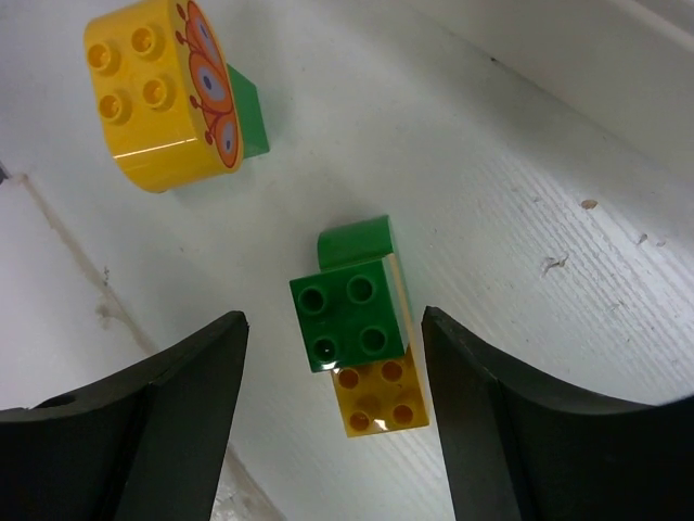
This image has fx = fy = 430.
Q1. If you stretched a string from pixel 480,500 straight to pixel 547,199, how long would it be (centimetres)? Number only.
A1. 12.7

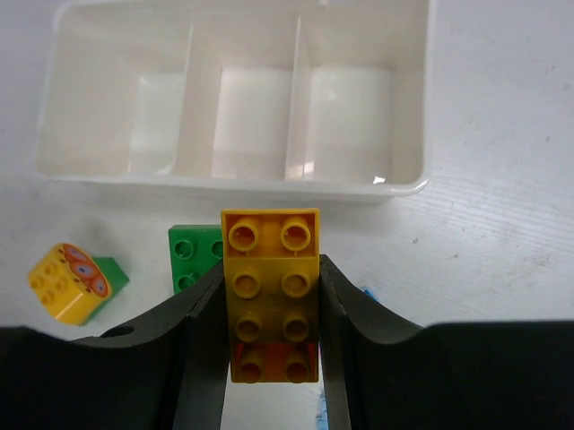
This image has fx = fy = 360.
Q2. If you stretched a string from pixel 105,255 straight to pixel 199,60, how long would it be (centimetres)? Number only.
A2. 20.4

